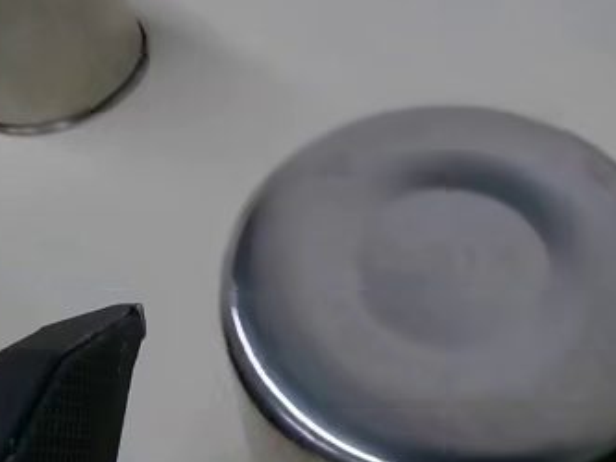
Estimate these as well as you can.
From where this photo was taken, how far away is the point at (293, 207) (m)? Around 0.081 m.
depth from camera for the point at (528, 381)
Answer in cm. Approximately 6.7 cm.
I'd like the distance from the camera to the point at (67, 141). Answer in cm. Around 21.4 cm.
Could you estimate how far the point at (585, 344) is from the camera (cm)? That's 6.9 cm.
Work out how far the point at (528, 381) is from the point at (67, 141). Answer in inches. Straight line: 7.0 in.
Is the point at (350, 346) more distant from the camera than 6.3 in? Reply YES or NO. NO.
